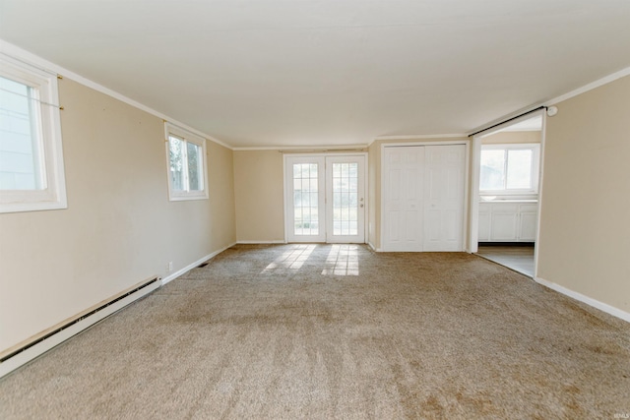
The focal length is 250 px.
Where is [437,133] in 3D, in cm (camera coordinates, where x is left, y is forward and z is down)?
(-225, 454, -141)

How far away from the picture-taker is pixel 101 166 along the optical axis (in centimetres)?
241

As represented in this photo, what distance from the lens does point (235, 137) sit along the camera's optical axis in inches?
183

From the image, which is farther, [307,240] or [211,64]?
[307,240]

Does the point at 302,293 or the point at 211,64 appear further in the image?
the point at 302,293

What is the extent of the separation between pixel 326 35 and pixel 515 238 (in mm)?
5632

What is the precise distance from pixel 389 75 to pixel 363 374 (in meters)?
2.38

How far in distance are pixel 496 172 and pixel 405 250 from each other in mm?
2749

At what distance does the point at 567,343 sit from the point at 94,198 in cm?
419

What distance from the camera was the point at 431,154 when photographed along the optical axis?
470 cm

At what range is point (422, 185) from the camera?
187 inches

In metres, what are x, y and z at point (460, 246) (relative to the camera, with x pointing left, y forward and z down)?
(-2.82, 4.81, 0.71)

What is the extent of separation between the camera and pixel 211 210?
4.61m

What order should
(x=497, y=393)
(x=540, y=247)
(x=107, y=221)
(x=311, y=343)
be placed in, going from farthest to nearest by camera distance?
(x=540, y=247) > (x=107, y=221) > (x=311, y=343) > (x=497, y=393)

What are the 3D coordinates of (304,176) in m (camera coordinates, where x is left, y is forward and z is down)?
(0.24, 5.71, -0.77)

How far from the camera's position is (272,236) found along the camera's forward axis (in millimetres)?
5859

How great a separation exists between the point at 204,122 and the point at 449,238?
4.78m

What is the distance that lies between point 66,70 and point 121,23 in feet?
3.53

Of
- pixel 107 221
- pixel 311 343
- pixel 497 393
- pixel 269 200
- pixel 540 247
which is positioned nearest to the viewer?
pixel 497 393

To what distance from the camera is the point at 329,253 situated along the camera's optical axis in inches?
191

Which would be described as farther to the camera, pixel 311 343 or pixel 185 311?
pixel 185 311

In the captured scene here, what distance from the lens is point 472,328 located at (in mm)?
2146

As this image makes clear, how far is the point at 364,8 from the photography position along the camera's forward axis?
1406mm
